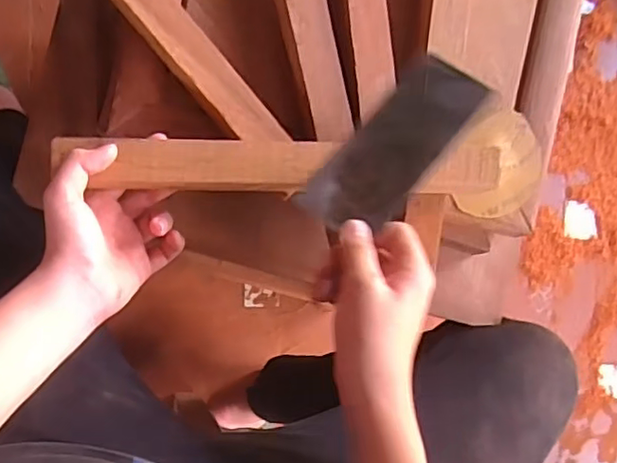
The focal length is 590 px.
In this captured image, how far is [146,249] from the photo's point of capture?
46.6 centimetres

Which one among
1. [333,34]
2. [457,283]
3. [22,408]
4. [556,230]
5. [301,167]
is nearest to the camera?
[22,408]

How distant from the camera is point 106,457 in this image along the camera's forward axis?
33.7 centimetres

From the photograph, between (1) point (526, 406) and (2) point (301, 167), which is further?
(1) point (526, 406)

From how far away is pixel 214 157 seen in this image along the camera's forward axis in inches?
17.14

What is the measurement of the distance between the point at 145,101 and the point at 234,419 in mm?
498

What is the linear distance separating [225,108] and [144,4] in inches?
3.93

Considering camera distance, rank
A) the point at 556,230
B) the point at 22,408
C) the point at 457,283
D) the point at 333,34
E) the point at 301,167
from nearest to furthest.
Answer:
1. the point at 22,408
2. the point at 301,167
3. the point at 333,34
4. the point at 457,283
5. the point at 556,230

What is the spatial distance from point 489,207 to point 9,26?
888 mm

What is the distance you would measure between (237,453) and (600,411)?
1015 millimetres

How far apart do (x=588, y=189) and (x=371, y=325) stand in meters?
0.996

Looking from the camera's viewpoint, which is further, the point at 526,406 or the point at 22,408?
the point at 526,406

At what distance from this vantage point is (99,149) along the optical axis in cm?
41.0

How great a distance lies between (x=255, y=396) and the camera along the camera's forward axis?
818 mm

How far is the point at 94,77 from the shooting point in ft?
1.762

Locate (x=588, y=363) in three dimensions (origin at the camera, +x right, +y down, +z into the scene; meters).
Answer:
(0.514, 0.258, 1.192)

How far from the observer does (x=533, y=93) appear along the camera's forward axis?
1.894 feet

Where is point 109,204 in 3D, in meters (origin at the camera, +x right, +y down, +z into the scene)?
(-0.155, -0.020, 0.448)

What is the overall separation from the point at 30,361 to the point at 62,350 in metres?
0.024

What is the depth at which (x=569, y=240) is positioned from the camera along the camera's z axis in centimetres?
121.9

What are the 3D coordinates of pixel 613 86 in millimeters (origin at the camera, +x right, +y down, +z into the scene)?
(556, -255, 1292)

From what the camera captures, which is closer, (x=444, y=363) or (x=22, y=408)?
(x=22, y=408)

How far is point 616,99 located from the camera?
4.217 feet
